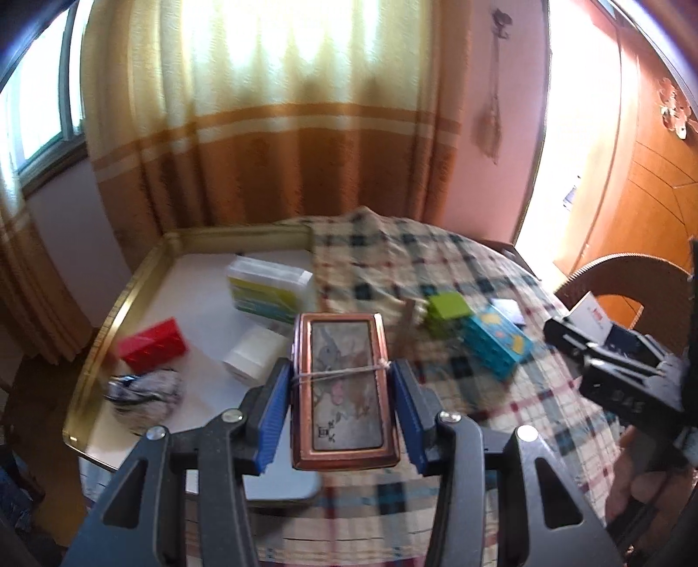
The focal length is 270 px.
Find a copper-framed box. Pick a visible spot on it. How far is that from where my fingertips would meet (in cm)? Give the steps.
Where the fingertips would meet: pixel (340, 368), depth: about 13.1 cm
Copper-framed box: pixel (344, 390), depth: about 10.5 cm
Ahead = object depth - fingertip depth = 10.5 - 13.1 = -2.6 cm
Right of the fingertips: about 0.2 cm
Down from the fingertips: about 0.3 cm
Distance = sqrt(ahead^2 + right^2 + down^2) = sqrt((-2.6)^2 + 0.2^2 + 0.3^2) = 2.6 cm
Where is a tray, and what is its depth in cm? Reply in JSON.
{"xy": [130, 287], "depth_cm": 21.2}
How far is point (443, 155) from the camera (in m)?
0.548
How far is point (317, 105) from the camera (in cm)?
50.2
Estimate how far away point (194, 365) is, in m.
0.211
